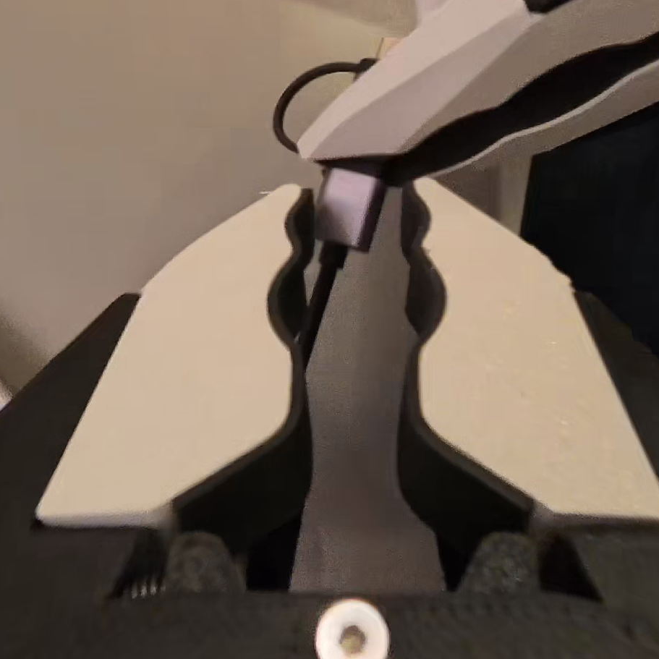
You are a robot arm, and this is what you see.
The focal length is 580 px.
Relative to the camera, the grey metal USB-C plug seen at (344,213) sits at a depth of 5.5 inches.
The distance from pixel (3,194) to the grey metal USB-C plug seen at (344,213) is 5.5 inches.
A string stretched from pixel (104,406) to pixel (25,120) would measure 7.2 inches.
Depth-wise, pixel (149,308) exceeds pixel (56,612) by 1.2 inches.
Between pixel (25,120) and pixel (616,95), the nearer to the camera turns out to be pixel (616,95).
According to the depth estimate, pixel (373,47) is 9.1 inches from the camera.
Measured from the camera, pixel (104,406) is 3.1 inches away.
